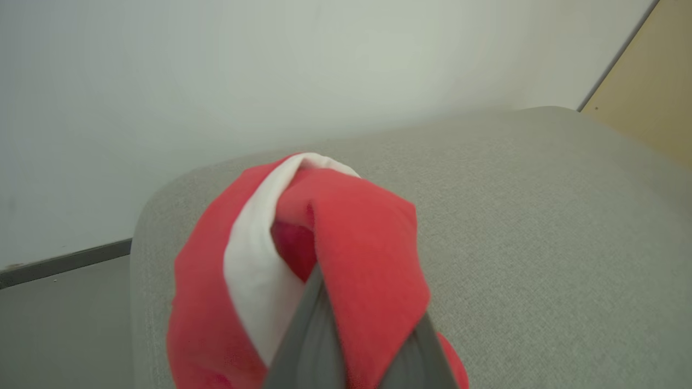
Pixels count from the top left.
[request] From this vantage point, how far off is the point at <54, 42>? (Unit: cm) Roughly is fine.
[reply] 34 cm
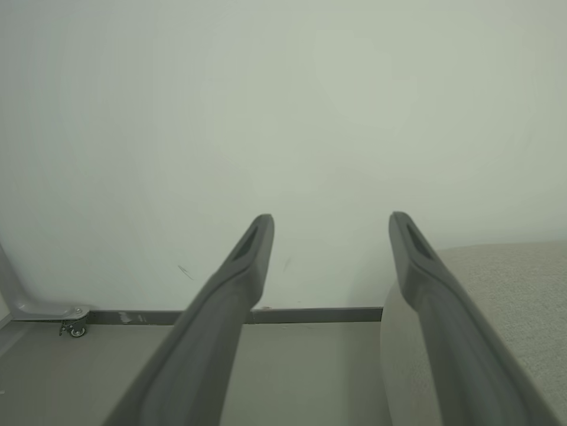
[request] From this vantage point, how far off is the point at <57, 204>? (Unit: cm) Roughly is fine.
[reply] 76 cm
